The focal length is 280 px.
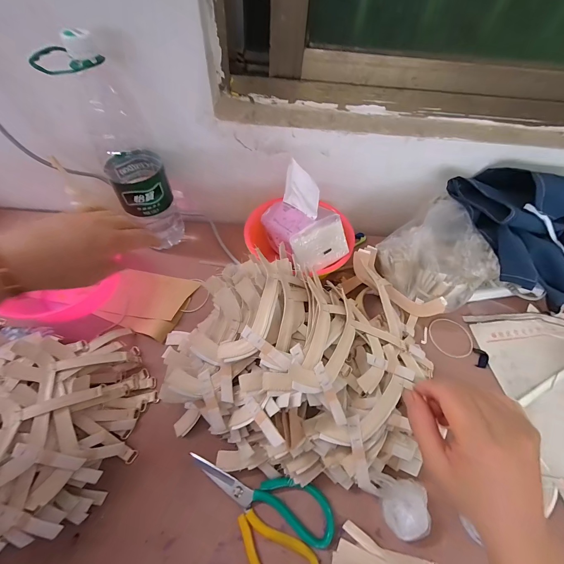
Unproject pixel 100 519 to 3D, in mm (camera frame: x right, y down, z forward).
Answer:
(-217, 284, 340)

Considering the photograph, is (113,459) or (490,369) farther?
(490,369)

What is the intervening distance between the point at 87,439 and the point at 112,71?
1.505 feet

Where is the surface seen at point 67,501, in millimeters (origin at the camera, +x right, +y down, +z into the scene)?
(-250, 255, 331)

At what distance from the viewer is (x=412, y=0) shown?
0.388 metres

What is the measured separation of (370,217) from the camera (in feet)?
1.991

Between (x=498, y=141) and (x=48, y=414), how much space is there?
73.8 cm

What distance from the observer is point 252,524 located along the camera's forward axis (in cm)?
33.9

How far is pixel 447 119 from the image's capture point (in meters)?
0.469

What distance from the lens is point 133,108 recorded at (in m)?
0.406

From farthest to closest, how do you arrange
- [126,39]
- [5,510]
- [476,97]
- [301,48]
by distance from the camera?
[476,97], [301,48], [126,39], [5,510]

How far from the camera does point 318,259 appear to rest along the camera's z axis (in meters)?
0.460

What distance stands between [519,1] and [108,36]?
0.542 m

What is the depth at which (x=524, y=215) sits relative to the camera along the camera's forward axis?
440mm

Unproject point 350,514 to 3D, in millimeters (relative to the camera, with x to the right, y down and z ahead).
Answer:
(86, 289, 354)

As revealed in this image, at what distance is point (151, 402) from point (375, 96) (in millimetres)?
583

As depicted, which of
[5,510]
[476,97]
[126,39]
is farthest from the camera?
[476,97]

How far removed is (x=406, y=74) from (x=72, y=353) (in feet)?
2.081

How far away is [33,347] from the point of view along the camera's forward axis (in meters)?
0.371

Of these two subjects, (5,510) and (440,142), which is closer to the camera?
(5,510)

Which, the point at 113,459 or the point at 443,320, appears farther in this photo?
the point at 443,320

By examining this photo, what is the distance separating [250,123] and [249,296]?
0.280 metres

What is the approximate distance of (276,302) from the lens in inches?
14.22
